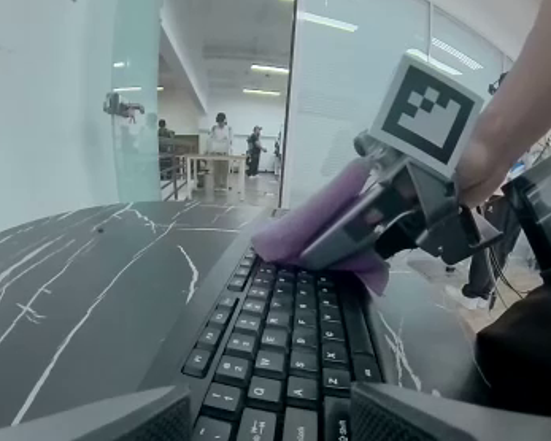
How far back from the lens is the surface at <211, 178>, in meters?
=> Around 4.21 m
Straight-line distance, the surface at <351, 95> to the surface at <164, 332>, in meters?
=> Around 2.02 m
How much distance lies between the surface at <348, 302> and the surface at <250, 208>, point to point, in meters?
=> Around 0.41 m
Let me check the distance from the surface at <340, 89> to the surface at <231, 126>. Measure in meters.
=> Around 2.94 m
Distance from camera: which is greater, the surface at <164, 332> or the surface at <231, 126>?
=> The surface at <231, 126>
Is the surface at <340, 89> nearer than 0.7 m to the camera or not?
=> No
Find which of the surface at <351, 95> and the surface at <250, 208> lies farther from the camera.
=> The surface at <351, 95>
